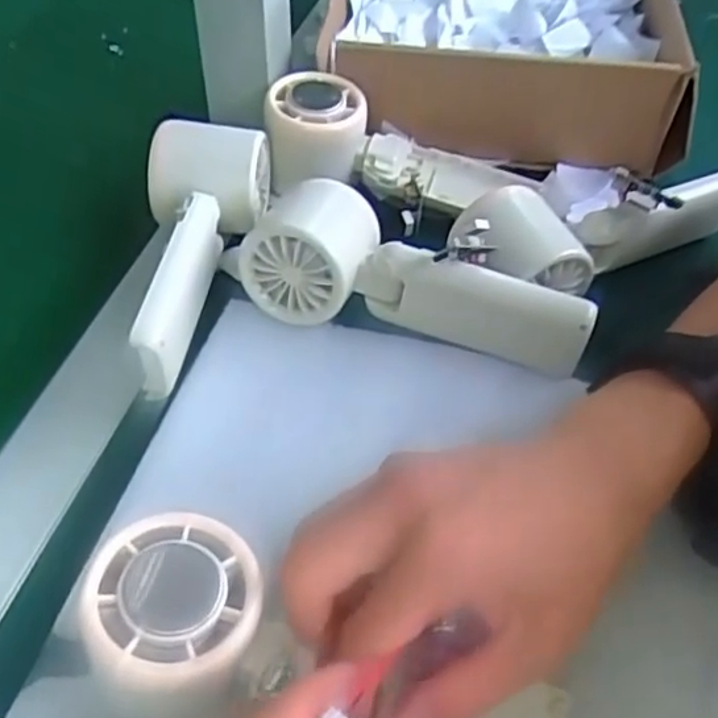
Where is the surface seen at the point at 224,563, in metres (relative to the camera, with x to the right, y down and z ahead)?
(-0.044, 0.066, 0.259)

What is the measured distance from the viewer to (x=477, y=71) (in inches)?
17.44

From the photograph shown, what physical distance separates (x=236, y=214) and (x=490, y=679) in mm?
270

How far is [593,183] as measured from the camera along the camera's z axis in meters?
0.479

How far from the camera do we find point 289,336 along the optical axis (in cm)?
39.0

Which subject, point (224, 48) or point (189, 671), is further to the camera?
point (224, 48)

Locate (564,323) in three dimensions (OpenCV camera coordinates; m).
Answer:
(0.095, -0.016, 0.362)

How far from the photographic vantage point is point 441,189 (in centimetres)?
45.2

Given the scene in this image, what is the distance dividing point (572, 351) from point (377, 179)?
155mm

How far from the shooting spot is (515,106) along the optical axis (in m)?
0.464

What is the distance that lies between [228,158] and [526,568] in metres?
0.273

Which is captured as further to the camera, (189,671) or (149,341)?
(149,341)

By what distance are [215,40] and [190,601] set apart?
310 millimetres

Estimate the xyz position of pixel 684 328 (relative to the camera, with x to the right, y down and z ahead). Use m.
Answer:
(0.146, -0.014, 0.352)

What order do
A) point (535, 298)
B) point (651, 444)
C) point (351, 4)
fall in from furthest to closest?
point (351, 4) → point (535, 298) → point (651, 444)

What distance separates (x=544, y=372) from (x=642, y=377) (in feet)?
0.232

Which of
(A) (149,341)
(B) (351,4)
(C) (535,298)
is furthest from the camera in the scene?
(B) (351,4)

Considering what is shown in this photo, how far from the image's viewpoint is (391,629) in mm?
236

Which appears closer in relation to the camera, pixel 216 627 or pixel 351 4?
pixel 216 627

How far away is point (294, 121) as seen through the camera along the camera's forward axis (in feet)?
1.395

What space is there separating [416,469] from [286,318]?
14.3 cm

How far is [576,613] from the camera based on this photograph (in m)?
0.251

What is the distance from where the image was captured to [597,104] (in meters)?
0.457
